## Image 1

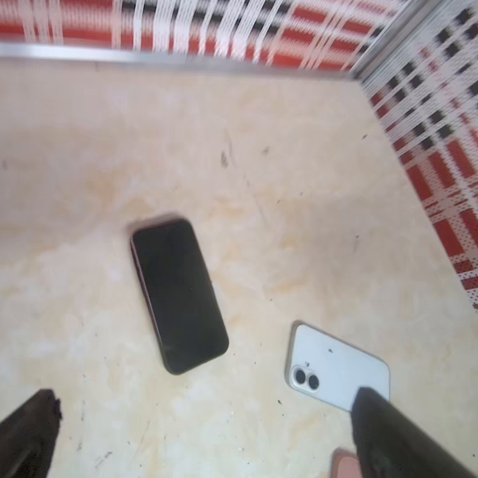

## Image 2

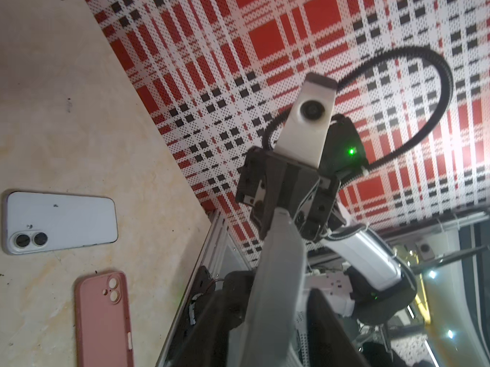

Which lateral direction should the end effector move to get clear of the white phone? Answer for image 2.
right
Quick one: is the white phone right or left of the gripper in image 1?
right
